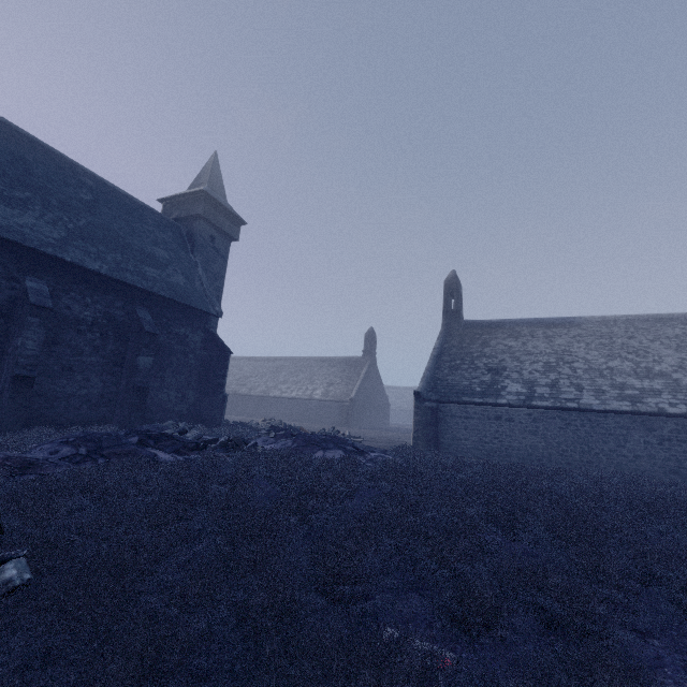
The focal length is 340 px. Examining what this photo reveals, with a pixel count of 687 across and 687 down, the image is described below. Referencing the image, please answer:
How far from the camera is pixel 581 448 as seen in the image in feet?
52.5

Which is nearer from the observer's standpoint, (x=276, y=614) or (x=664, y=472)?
(x=276, y=614)

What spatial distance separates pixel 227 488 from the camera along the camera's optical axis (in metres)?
6.77

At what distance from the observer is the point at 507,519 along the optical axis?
19.9 ft

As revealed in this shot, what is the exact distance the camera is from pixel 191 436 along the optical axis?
12.9 m

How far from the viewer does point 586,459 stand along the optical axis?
1582 cm

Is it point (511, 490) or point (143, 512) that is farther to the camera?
point (511, 490)

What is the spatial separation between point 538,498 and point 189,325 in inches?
720

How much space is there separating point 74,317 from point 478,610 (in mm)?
17066

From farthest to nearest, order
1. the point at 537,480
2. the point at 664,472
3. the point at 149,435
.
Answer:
the point at 664,472 > the point at 149,435 > the point at 537,480

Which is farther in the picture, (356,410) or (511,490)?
(356,410)

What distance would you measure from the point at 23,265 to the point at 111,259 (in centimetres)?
358

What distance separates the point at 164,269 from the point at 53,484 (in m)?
16.2

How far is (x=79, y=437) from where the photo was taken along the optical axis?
9398 mm

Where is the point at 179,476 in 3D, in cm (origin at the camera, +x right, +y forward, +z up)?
(-326, 684, -264)

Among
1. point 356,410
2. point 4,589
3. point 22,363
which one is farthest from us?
point 356,410

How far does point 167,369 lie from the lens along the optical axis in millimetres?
18188

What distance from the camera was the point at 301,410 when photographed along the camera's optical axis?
41250 mm

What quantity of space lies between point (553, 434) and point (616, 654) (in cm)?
1669

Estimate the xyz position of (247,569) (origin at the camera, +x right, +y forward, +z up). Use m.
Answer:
(-0.92, 3.30, -2.17)

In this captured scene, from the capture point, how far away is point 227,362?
2028 centimetres

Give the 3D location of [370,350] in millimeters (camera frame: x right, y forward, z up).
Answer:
(3588, 45031, -915)

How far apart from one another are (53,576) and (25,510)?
2.48m
